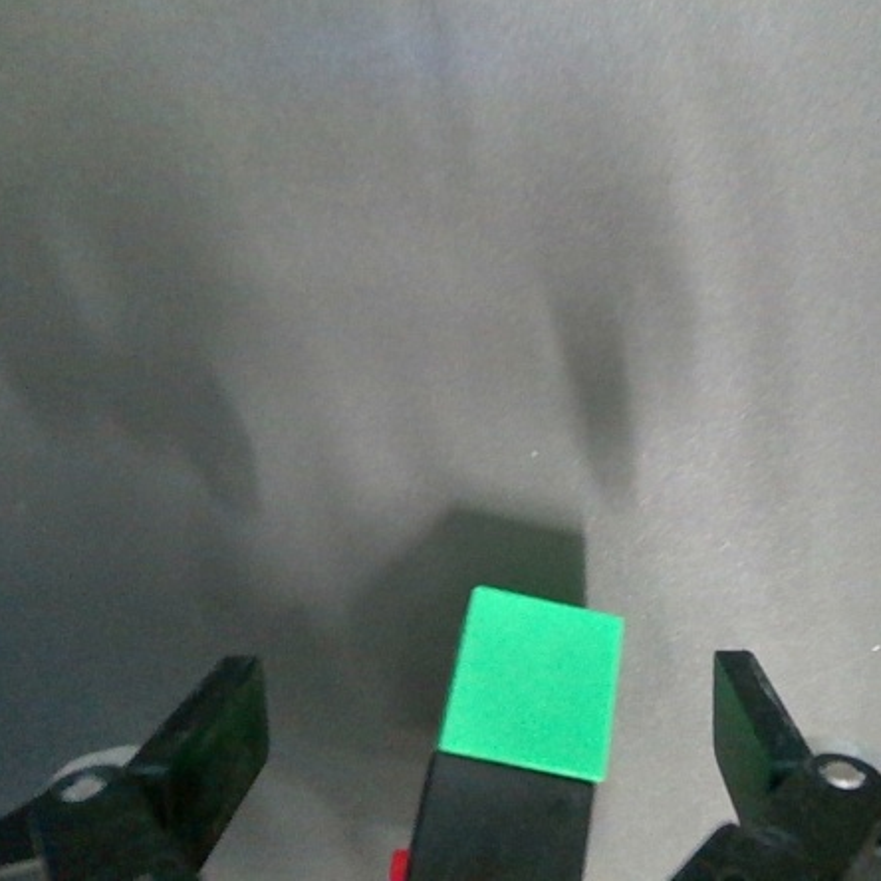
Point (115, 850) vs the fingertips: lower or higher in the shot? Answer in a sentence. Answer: In the shot, point (115, 850) appears lower than the fingertips.
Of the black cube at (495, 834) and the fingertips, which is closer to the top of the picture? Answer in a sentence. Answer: The fingertips are closer to the top edge than the black cube at (495, 834).
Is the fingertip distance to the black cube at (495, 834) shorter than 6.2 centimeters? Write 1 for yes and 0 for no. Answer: 1
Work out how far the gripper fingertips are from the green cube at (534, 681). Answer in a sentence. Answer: Measured at the fingertips, my distance to the green cube at (534, 681) is 0.6 inches.
